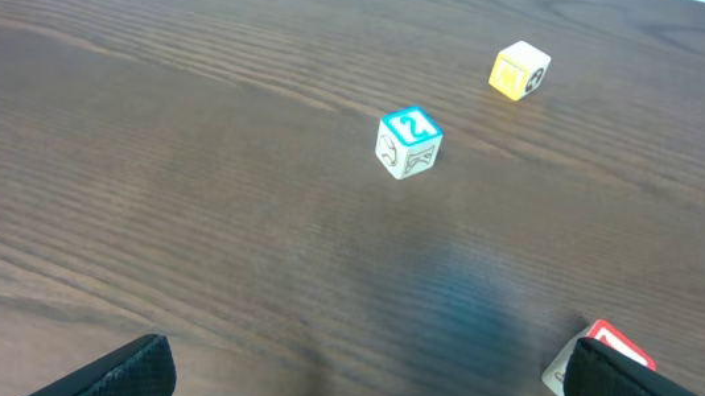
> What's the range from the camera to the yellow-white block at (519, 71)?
~12.8 inches.
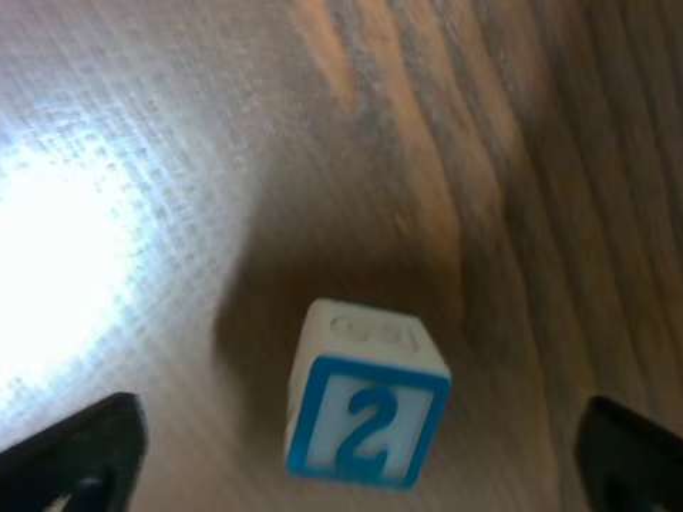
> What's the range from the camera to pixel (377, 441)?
~3.8 inches.
